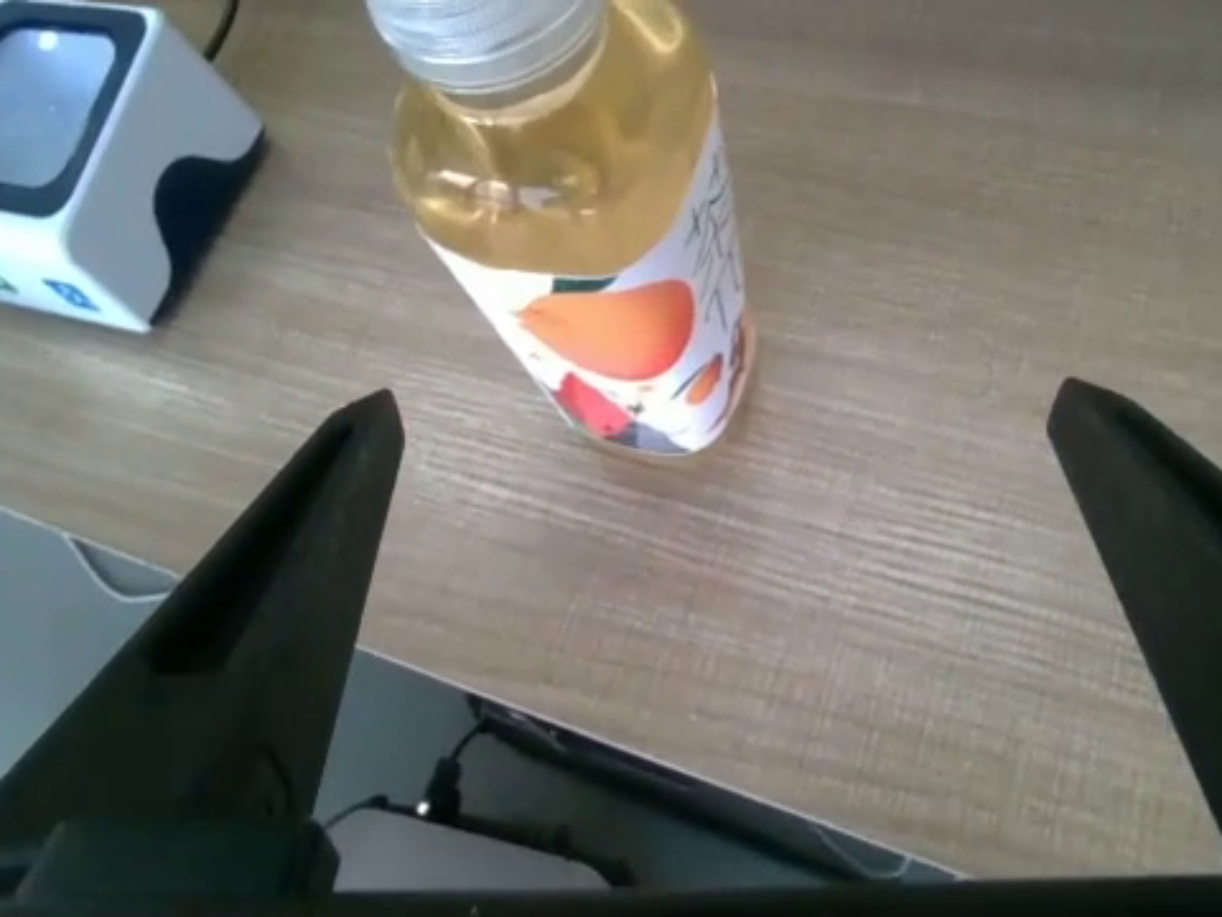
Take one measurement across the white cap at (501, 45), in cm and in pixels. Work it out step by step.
Physical span ≈ 3.0 cm
Opposite edges: (393, 45), (581, 45)
Span in the image = 581 − 393 = 188 px
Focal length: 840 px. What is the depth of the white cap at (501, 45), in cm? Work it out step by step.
Depth = focal length × physical span ÷ span in the image = 840 × 3.0 ÷ 188 = 13.4 cm
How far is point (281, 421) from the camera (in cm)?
31.5
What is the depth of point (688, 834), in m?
0.90
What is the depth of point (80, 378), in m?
0.34
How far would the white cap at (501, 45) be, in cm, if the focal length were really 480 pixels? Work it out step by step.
Depth = focal length × physical span ÷ span in the image = 480 × 3.0 ÷ 188 = 7.7 cm
